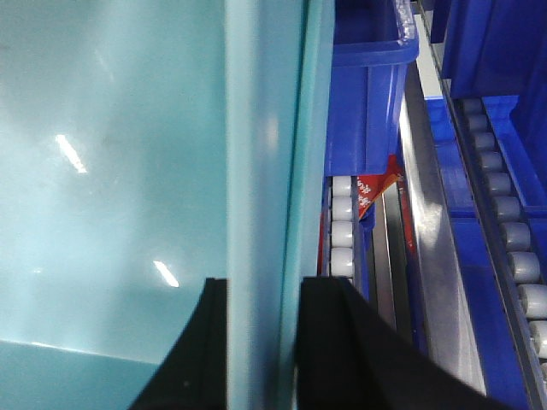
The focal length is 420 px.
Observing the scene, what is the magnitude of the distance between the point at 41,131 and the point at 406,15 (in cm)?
35.3

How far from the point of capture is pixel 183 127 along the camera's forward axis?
18.6 cm

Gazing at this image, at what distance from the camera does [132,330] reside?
217 millimetres

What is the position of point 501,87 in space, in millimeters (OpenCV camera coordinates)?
(301, -138, 561)

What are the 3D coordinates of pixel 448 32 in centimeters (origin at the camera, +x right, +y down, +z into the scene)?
(23.2, -21.1, 56.3)

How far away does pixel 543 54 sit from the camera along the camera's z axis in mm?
472

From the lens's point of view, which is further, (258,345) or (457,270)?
(457,270)

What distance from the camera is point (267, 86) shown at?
0.079 metres

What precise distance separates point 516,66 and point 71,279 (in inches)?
21.81

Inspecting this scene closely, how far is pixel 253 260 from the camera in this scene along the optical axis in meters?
0.078

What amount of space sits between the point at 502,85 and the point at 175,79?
1.702 ft

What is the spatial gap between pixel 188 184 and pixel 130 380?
0.111 m

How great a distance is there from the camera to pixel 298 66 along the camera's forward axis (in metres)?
0.114

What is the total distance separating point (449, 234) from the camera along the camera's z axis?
0.415 m

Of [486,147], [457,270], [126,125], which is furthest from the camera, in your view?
[486,147]

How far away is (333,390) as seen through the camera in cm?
6.9

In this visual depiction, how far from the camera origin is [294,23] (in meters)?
0.102

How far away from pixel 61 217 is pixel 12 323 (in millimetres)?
74

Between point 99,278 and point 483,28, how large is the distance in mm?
508

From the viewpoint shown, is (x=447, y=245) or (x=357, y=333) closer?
(x=357, y=333)

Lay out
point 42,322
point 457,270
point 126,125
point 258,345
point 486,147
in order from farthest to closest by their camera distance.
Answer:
point 486,147, point 457,270, point 42,322, point 126,125, point 258,345

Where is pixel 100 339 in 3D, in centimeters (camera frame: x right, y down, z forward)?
(-9.0, 7.8, 22.3)

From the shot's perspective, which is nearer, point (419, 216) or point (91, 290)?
point (91, 290)
